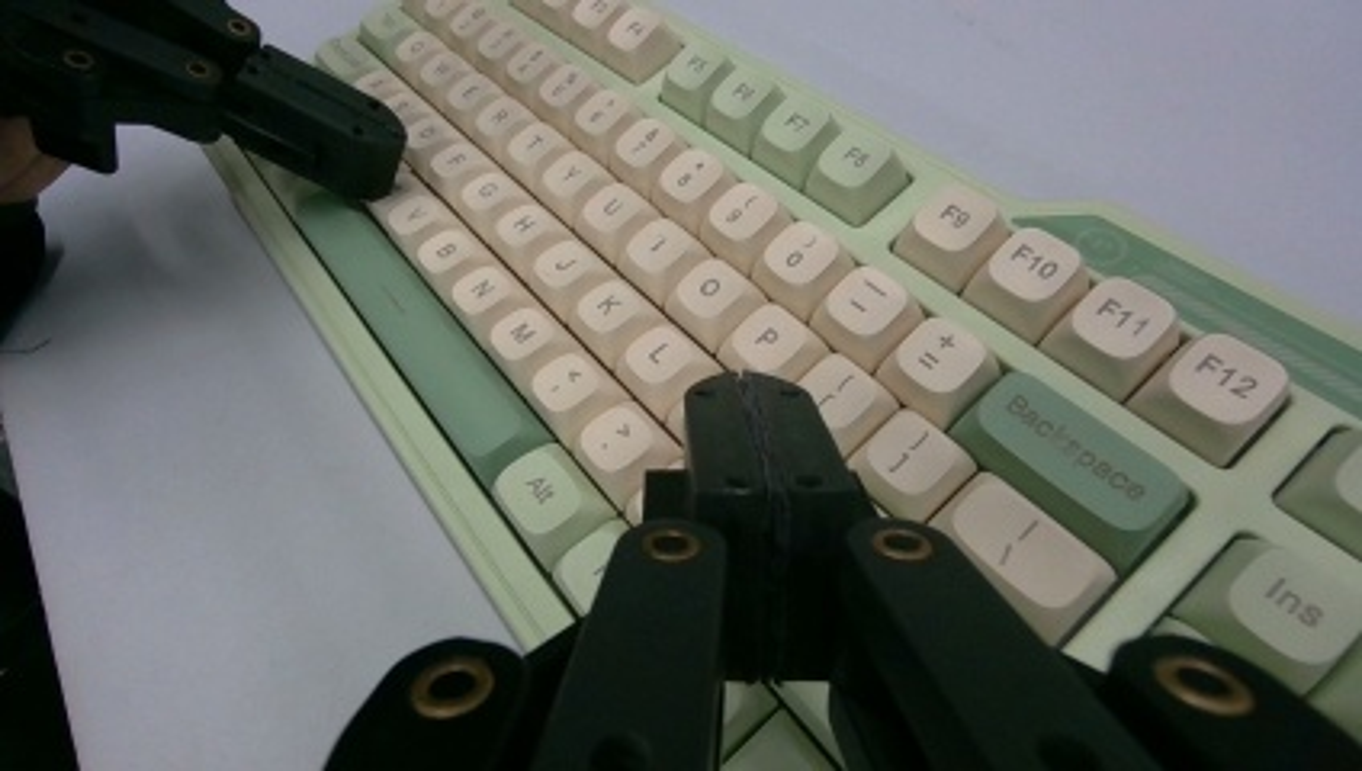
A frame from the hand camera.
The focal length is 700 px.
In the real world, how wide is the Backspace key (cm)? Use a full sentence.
The real width of the Backspace key is roughly 1.7 centimeters.
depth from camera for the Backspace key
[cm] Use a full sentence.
The range from the camera to the Backspace key is 11.7 centimeters.
